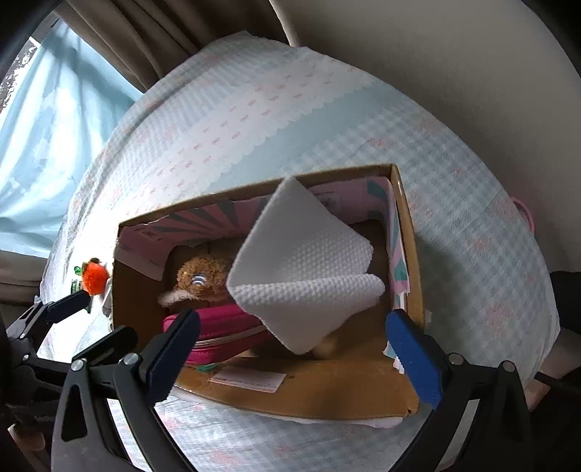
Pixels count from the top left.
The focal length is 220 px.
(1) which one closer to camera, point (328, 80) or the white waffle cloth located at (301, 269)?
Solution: The white waffle cloth located at (301, 269).
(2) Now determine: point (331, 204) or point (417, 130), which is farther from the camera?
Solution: Point (417, 130).
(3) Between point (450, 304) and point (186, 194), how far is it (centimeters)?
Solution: 39.4 centimetres.
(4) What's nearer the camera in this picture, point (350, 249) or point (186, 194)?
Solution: Point (350, 249).
